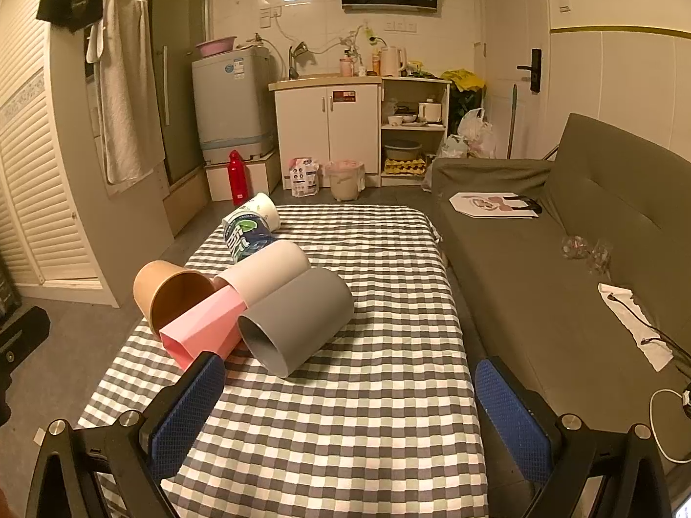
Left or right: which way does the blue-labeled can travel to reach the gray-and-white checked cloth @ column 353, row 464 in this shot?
Right.
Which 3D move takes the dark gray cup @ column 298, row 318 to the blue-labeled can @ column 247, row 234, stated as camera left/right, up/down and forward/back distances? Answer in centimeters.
Left 9 centimetres; up 9 centimetres; forward 11 centimetres.
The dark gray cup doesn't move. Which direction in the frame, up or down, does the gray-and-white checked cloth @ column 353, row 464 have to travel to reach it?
Up.
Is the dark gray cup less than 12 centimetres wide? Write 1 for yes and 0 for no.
1
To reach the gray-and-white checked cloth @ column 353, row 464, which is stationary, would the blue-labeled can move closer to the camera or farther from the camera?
Closer.
